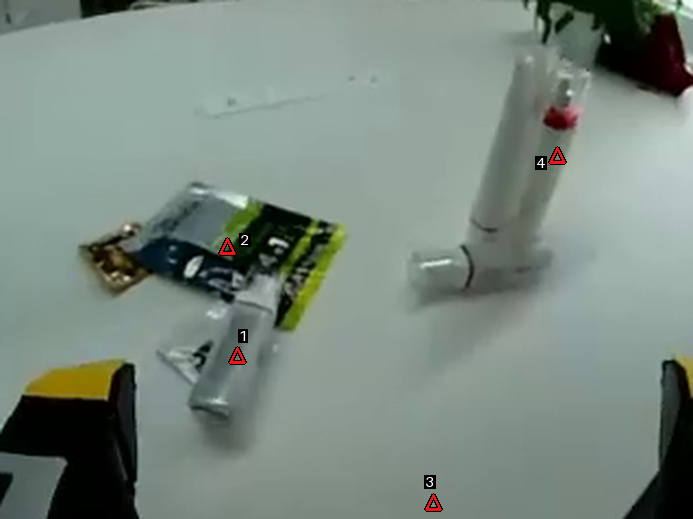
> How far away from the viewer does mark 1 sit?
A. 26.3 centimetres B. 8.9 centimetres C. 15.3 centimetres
A
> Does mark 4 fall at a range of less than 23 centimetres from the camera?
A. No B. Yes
A
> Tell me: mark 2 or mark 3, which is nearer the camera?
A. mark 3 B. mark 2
A
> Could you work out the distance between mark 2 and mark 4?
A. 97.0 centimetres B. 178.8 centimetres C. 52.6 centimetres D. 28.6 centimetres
D
